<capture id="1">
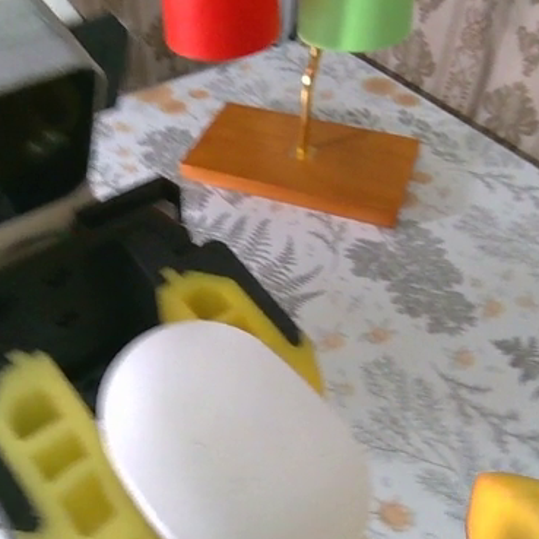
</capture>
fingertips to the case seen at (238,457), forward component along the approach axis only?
~1.4 centimeters.

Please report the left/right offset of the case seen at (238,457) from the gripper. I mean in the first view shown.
Right by 0.3 centimeters.

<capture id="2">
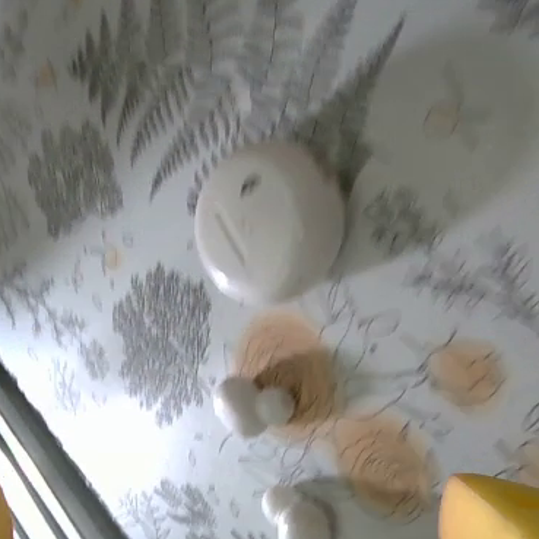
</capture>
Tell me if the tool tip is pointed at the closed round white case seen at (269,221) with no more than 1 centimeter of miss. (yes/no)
No.

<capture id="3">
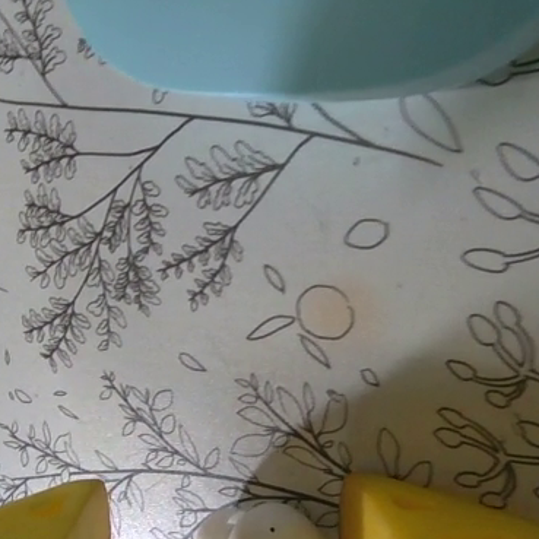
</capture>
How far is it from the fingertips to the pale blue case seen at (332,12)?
~7.4 centimeters.

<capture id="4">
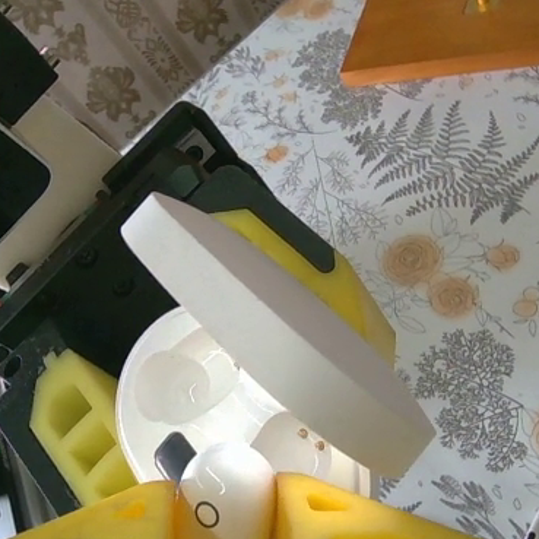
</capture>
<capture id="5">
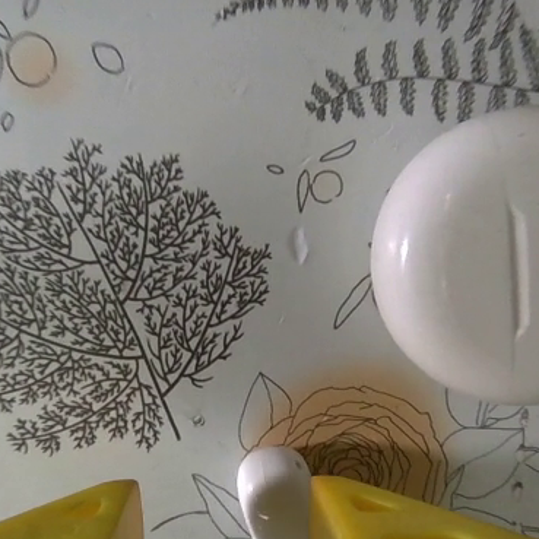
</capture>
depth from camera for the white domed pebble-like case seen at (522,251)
~8.5 centimeters.

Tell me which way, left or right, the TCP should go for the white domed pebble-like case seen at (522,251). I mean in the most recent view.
Right.

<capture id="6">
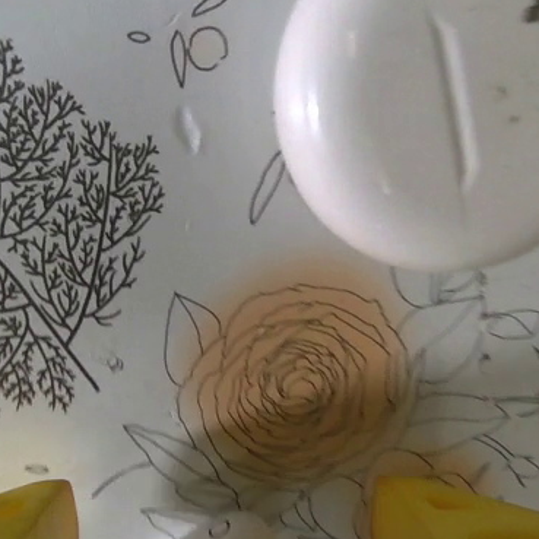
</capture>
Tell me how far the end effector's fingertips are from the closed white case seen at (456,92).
~7.0 centimeters.

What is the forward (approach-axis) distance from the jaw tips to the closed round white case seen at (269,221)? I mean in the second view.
~8.4 centimeters.

